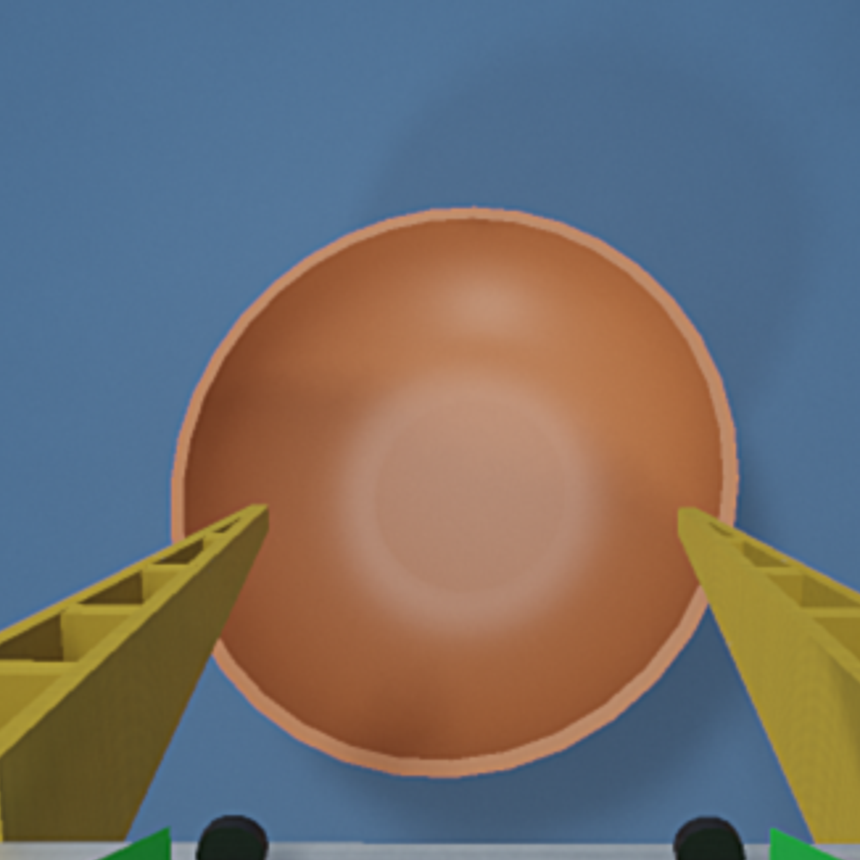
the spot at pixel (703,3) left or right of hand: right
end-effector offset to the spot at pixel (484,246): 0 cm right / 4 cm up / 8 cm forward
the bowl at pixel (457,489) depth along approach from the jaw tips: 7 cm
